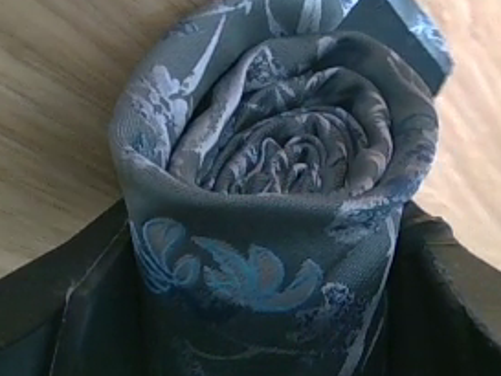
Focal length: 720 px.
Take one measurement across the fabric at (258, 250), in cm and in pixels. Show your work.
Physical size ~ 3.8 cm
Edges: (140, 269), (397, 228)
Size in the image = sqrt((397 - 140)**2 + (269 - 228)**2) = 260 px
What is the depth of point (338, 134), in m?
0.130
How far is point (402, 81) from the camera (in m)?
0.134
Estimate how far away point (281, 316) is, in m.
0.102
